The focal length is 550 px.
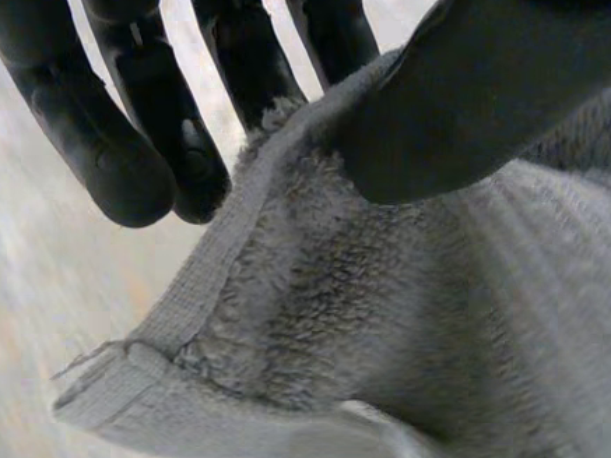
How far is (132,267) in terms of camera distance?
54.7 cm

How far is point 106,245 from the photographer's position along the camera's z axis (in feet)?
1.811

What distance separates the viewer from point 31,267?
53.6 centimetres

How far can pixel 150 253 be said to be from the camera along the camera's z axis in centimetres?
55.5

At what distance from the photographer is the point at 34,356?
0.507m

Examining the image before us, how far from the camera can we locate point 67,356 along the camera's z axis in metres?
0.508

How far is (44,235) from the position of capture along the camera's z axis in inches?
21.62
